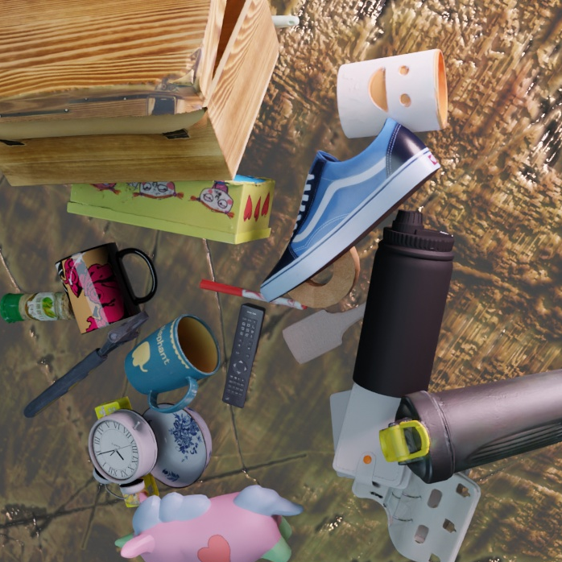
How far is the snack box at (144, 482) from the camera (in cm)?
101.6
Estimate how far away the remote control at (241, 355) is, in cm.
94.0
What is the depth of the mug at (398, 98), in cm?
79.3
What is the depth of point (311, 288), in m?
0.868
